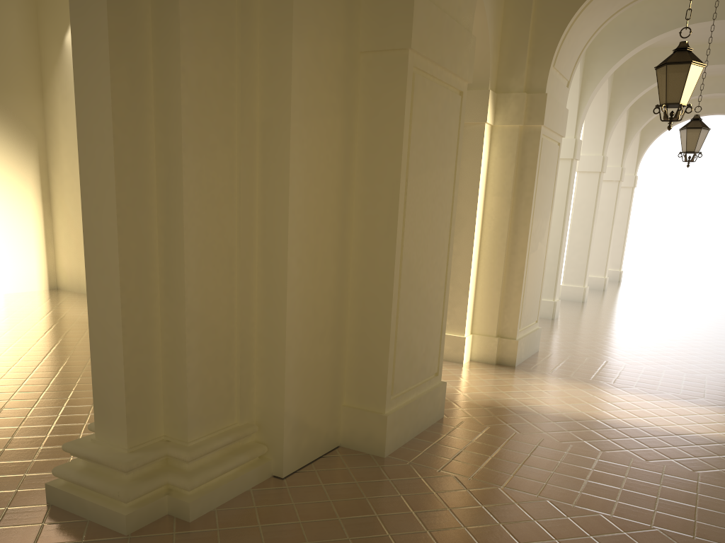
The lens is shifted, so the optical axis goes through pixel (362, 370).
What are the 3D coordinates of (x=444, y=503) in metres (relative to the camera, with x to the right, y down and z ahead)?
(0.67, 1.09, 5.06)

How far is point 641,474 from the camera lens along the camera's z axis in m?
5.87

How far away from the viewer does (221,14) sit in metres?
4.28

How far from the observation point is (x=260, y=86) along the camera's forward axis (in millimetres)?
4668

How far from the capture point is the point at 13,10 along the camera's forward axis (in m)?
13.0

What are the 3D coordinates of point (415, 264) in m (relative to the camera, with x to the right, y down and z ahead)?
(0.51, -1.01, 5.91)

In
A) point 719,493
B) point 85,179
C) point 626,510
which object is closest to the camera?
point 85,179

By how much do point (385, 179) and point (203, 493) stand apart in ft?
9.94

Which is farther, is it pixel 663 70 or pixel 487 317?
pixel 487 317

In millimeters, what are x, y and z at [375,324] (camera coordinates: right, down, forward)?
(121, -427, 5729)

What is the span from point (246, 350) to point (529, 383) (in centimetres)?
501

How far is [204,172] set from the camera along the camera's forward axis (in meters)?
4.40

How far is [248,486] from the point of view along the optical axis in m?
5.11

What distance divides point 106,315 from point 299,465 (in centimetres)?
211

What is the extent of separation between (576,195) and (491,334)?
9.49 m

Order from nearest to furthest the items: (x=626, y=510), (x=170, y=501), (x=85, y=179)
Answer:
(x=85, y=179) < (x=170, y=501) < (x=626, y=510)

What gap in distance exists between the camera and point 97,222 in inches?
166

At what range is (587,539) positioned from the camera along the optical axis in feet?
15.1

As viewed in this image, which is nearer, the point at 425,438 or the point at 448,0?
the point at 448,0

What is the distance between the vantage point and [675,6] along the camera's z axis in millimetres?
12172

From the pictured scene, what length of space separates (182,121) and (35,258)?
475 inches

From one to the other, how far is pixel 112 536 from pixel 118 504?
0.24 metres
